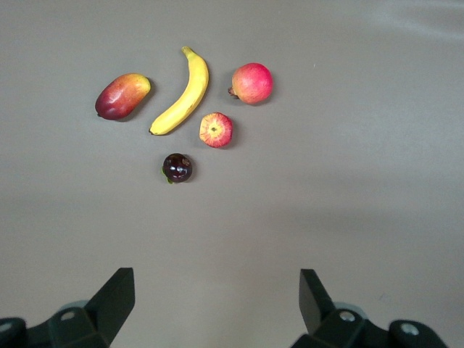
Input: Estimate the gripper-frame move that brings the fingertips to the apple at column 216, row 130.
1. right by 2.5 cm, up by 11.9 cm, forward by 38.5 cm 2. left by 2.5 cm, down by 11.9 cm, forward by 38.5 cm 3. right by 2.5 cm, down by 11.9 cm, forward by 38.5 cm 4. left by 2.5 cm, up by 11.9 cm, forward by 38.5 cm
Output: 4
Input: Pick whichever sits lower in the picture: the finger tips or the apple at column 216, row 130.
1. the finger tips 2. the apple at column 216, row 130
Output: 1
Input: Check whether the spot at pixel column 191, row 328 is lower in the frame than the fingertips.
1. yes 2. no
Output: 1
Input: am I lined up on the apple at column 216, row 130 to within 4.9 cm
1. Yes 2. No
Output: 2
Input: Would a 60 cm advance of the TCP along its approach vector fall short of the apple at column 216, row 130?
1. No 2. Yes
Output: 1
